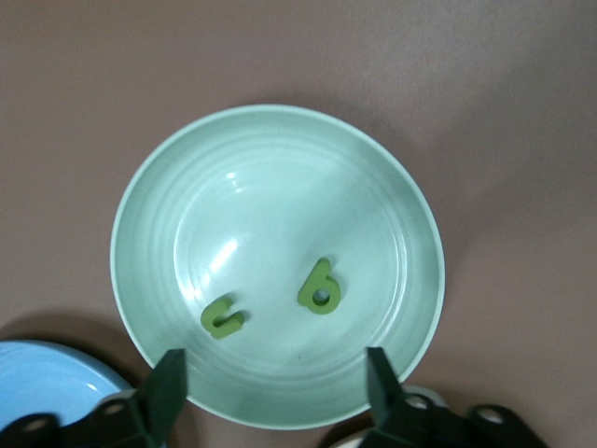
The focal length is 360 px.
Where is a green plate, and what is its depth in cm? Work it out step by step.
Location: (257, 191)
Opposite edges: (152, 154), (404, 378)
Size in the image = √((404 − 152)² + (378 − 154)²) = 337 px
Real size ≈ 19.5 cm
Distance = focal length × real size ÷ size in the image = 360 × 19.5 ÷ 337 = 20.8 cm
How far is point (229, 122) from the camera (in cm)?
19.9
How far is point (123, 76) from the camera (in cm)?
22.4
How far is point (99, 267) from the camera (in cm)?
25.3
